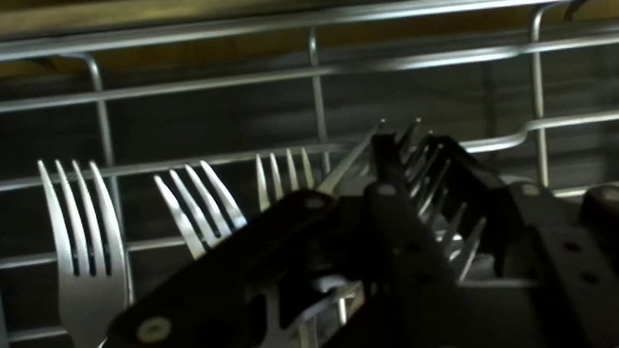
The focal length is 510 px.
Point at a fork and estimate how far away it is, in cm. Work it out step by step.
Pixel: (91, 262)
Opposite edges: (57, 261), (123, 252)
Span in the image = sqrt((123 - 57)^2 + (261 - 252)^2) = 67 px
True span: about 2.6 cm
Depth = focal length * true span / span in the image = 510 * 2.6 / 67 = 19.8 cm
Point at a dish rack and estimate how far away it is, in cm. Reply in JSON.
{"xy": [564, 97], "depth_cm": 22.3}
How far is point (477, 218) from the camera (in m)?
0.121
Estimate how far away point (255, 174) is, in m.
0.213
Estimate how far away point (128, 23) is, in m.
0.135
